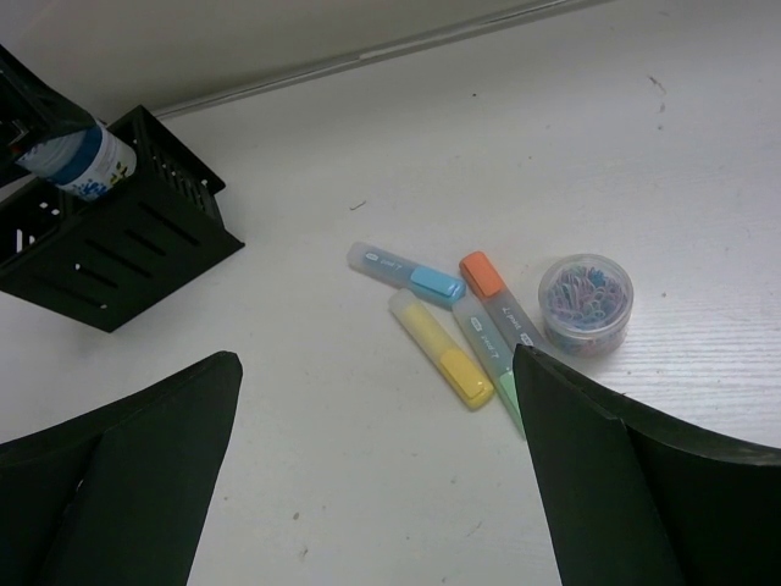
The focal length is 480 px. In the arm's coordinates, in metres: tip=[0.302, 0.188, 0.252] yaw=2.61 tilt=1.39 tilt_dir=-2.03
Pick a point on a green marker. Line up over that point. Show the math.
Green marker: at (492, 350)
Spot straight below the gripper: (504, 470)
Offset right in the picture: about 0.004 m
Offset up in the picture: about 0.082 m
Picture right, in the arm's axes = (cos(yaw), sin(yaw)) = (cos(2.61), sin(2.61)) = (-0.862, 0.507)
Picture up, in the arm's axes = (-sin(yaw), cos(yaw)) = (-0.507, -0.862)
Move = offset right * picture right + offset up * picture up = 0.004 * (-0.862, 0.507) + 0.082 * (-0.507, -0.862) = (-0.045, -0.069) m
New position = tip + move = (0.302, 0.188) + (-0.045, -0.069) = (0.257, 0.119) m
Distance to move = sqrt((-0.045)^2 + (-0.069)^2) = 0.082 m
Lined up before the move (within 0.02 m)? 0.082 >= 0.02, so no
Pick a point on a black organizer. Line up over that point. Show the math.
Black organizer: at (99, 261)
Spot straight below the gripper: (504, 470)
Offset right in the picture: about -0.339 m
Offset up in the picture: about 0.193 m
Picture right, in the arm's axes = (cos(yaw), sin(yaw)) = (cos(2.61), sin(2.61)) = (-0.862, 0.507)
Picture up, in the arm's axes = (-sin(yaw), cos(yaw)) = (-0.507, -0.862)
Move = offset right * picture right + offset up * picture up = -0.339 * (-0.862, 0.507) + 0.193 * (-0.507, -0.862) = (0.194, -0.338) m
New position = tip + move = (0.302, 0.188) + (0.194, -0.338) = (0.496, -0.150) m
Distance to move = sqrt(0.194^2 + (-0.338)^2) = 0.390 m
Lined up before the move (within 0.02 m)? 0.390 >= 0.02, so no
